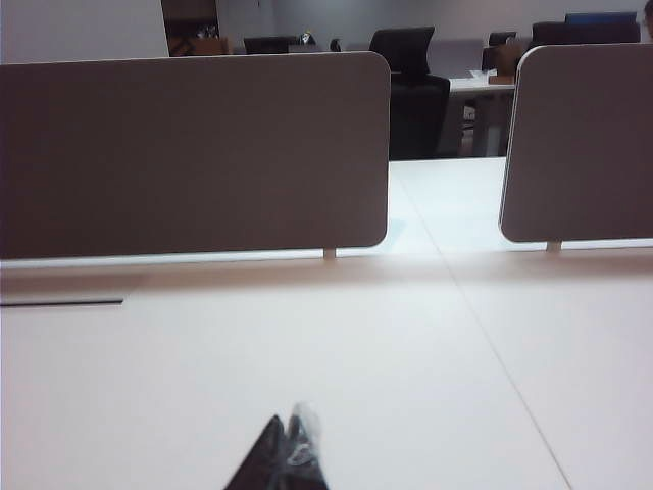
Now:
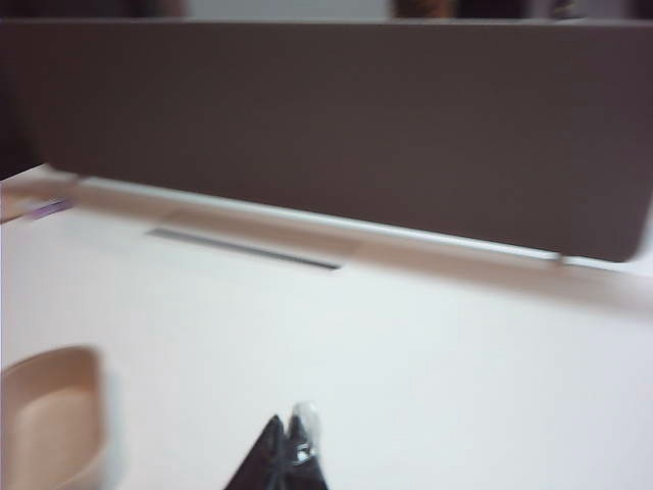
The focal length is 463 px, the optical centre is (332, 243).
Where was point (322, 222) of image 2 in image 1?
[104, 264]
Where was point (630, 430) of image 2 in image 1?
[389, 363]
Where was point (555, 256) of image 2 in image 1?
[322, 253]
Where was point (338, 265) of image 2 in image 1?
[122, 300]
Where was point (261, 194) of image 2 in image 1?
[25, 246]
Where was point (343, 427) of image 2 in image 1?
[134, 438]
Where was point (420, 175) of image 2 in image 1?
[193, 198]
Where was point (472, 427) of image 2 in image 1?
[262, 399]
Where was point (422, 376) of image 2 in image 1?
[215, 371]
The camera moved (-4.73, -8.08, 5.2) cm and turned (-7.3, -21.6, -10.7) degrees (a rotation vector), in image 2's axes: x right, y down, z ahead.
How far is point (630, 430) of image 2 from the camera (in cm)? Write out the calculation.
Match in image 1: (389, 363)
Lens distortion: small
Without the rotation = (389, 363) rotated by (7.3, 21.6, 10.7) degrees = (558, 338)
Shift in y = 338 − 430 = -92 px
Pixels from centre = 338 − 243 = 95 px
Depth = (focal length × move down − pixels from centre × move ahead) ÷ shift = (463 × (-8.08) − 95 × 5.2) ÷ (-92) = (-3741.04 − 494) ÷ (-92) = -4235.04 ÷ (-92) = 46.0 cm
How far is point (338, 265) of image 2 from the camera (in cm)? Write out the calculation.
Match in image 1: (122, 300)
Lens distortion: small
Without the rotation = (122, 300) rotated by (7.3, 21.6, 10.7) degrees = (308, 217)
Shift in y = 217 − 265 = -48 px
Pixels from centre = 217 − 243 = -26 px
Depth = (focal length × move down − pixels from centre × move ahead) ÷ shift = (463 × (-8.08) − (-26) × 5.2) ÷ (-48) = (-3741.04 − (-135.2)) ÷ (-48) = -3605.84 ÷ (-48) = 75.1 cm
